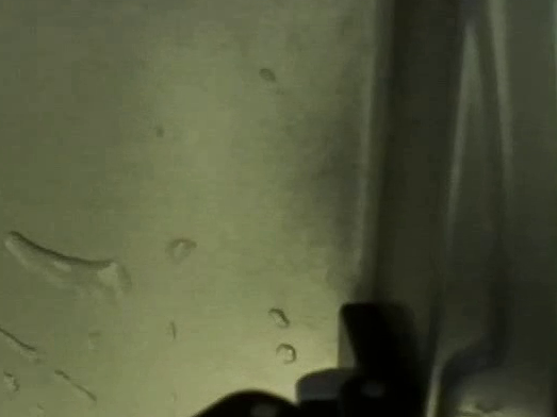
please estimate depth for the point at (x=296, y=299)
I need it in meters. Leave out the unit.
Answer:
0.182
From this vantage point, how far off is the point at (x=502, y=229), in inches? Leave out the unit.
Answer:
4.4
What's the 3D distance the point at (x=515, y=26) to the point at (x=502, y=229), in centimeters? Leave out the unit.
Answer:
2.8
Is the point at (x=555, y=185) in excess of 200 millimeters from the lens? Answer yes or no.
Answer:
No
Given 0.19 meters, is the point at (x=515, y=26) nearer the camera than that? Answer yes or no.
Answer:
Yes
